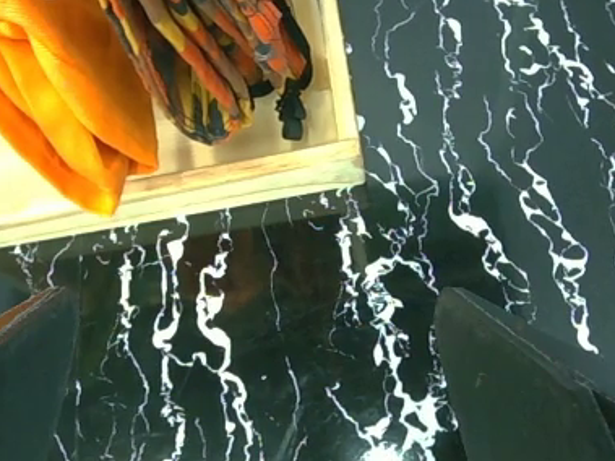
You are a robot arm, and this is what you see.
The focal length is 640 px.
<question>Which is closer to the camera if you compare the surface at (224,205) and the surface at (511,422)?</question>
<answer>the surface at (511,422)</answer>
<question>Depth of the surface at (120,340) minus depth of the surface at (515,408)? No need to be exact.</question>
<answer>approximately 41cm</answer>
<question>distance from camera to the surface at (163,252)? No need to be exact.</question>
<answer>approximately 54cm</answer>
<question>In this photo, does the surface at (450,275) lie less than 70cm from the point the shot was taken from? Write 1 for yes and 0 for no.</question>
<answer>1</answer>
